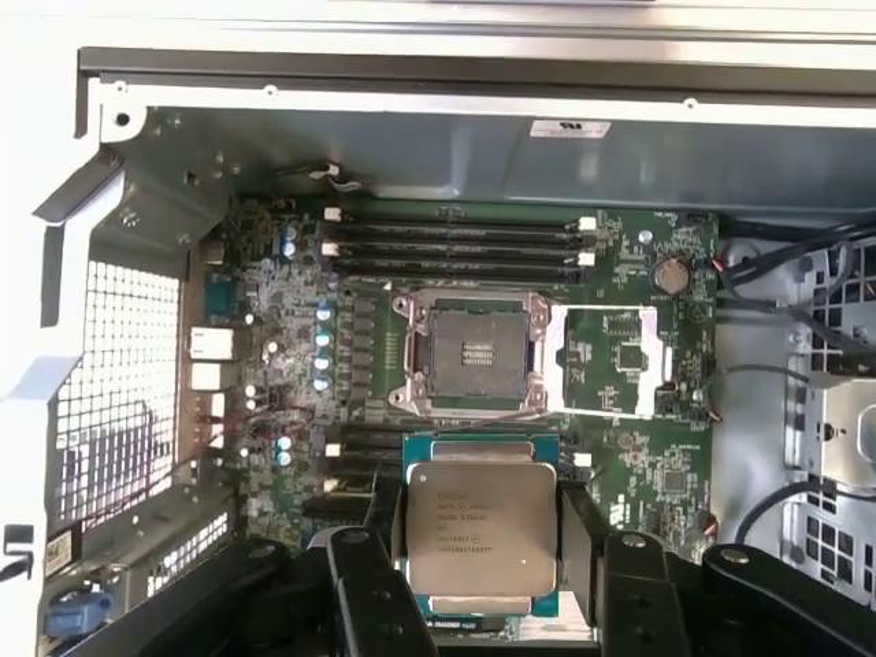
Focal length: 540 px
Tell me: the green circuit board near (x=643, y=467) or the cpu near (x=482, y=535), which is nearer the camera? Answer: cpu
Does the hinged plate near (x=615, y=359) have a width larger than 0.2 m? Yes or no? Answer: No.
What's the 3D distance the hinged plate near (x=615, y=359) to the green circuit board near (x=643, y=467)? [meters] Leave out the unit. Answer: 0.068
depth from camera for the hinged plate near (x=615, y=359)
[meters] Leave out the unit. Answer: 0.324
